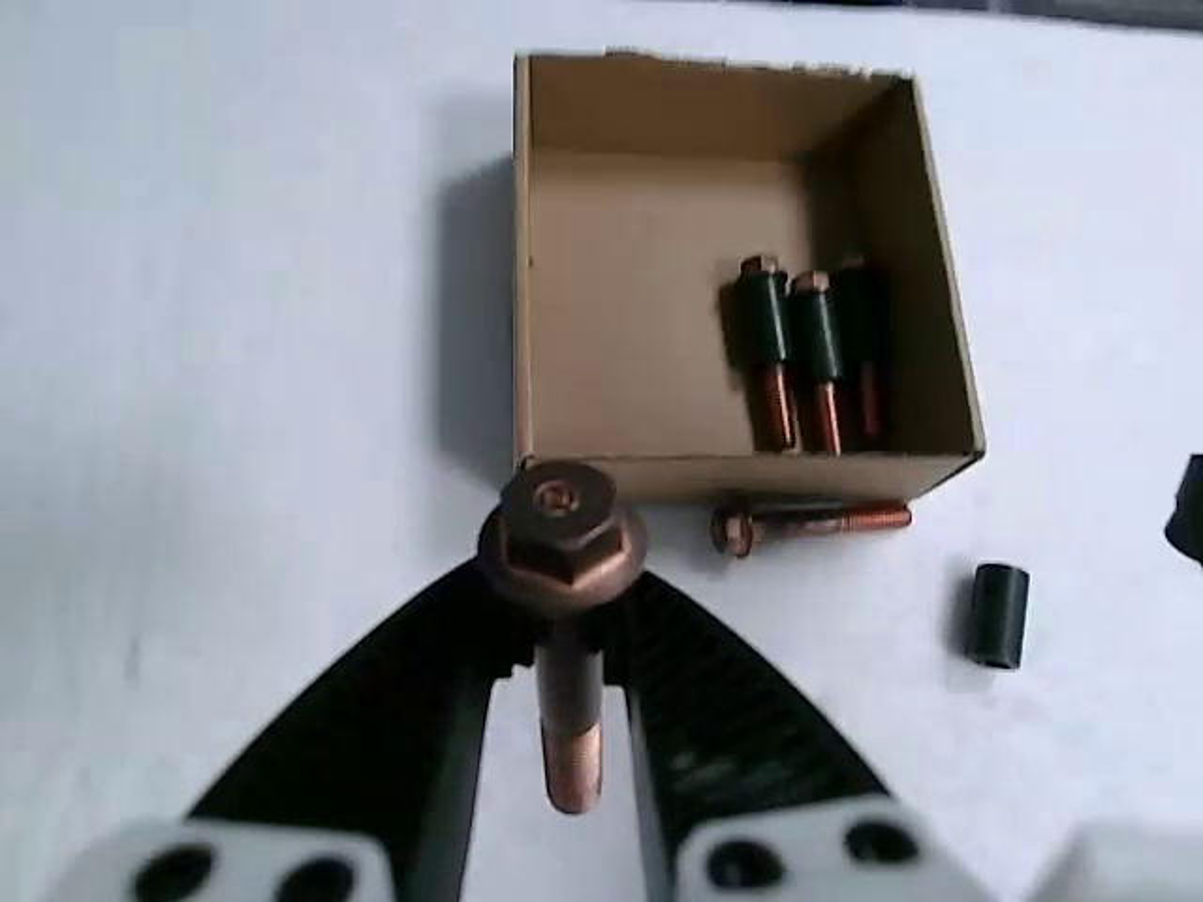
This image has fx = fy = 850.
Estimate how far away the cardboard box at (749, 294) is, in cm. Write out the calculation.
Physical span ≈ 16.8 cm
Opposite edges: (749, 68), (749, 493)
Apparent span = 493 − 68 = 425 px
Depth = focal length × physical span / apparent span = 850 × 16.8 / 425 = 33.6 cm
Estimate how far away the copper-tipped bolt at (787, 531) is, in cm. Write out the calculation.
Physical span ≈ 7.4 cm
Opposite edges: (711, 534), (904, 527)
Apparent span = √((904 − 711)² + (534 − 527)²) = 193 px
Depth = focal length × physical span / apparent span = 850 × 7.4 / 193 = 32.6 cm
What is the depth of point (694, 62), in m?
0.329
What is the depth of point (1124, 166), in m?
0.399
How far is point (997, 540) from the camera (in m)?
0.324
